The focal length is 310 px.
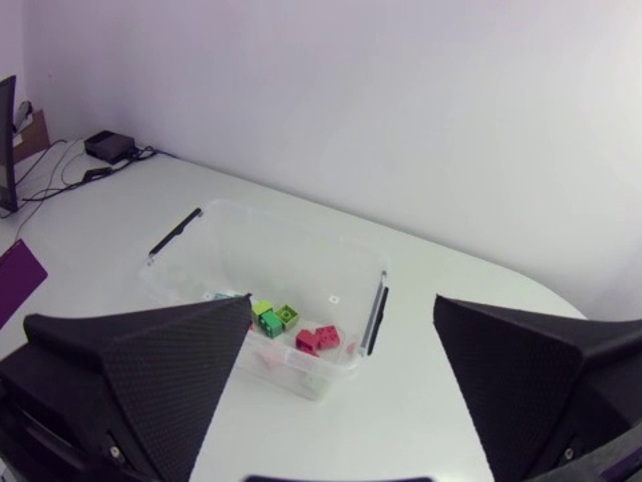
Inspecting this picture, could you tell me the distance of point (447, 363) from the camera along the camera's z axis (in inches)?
18.03

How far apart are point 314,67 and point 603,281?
927mm

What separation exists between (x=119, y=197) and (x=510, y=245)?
103.8cm

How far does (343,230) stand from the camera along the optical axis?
70.2cm

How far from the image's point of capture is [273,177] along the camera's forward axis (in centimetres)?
79.7

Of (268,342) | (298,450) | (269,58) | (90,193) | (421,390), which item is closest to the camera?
(268,342)

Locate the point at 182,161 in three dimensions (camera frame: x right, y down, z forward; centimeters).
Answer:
(-45.3, -25.0, 89.2)

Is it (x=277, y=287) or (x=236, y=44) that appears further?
(x=236, y=44)

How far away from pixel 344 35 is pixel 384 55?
93 mm

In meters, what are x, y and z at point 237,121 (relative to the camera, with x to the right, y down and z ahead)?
(-0.224, -0.309, 0.733)

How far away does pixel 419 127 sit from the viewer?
570mm

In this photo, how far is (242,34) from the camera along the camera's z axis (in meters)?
0.579

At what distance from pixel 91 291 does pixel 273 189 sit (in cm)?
53.6

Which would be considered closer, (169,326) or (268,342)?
(169,326)

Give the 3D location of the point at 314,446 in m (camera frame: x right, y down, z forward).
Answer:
(-0.014, 0.281, 0.348)

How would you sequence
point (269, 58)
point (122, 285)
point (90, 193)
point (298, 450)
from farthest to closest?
1. point (90, 193)
2. point (269, 58)
3. point (122, 285)
4. point (298, 450)

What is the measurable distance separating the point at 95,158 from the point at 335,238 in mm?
1022

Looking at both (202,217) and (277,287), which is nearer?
(202,217)

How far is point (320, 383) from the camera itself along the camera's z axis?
34.7 centimetres

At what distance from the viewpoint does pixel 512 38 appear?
37.9cm

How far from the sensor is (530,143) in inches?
19.00

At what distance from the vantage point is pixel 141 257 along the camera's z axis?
0.569 metres

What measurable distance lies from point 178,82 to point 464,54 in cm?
75.0
